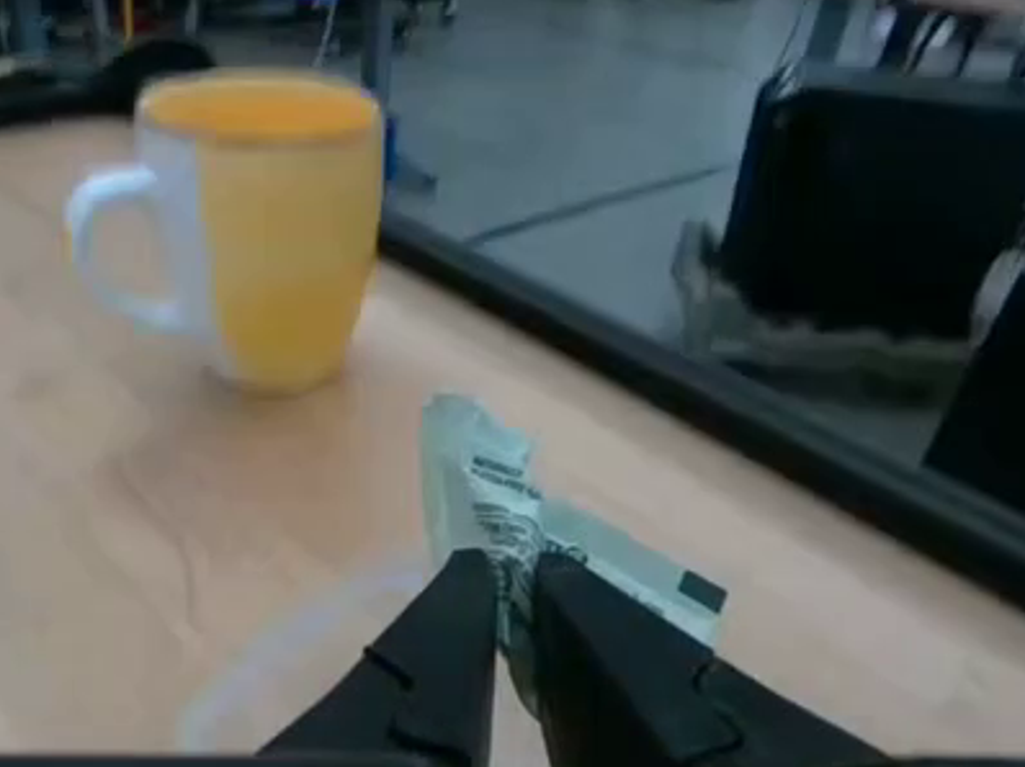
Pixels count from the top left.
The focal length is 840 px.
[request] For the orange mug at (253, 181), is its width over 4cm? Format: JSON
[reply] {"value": true}
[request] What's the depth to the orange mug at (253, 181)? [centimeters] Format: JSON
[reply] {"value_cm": 26.8}
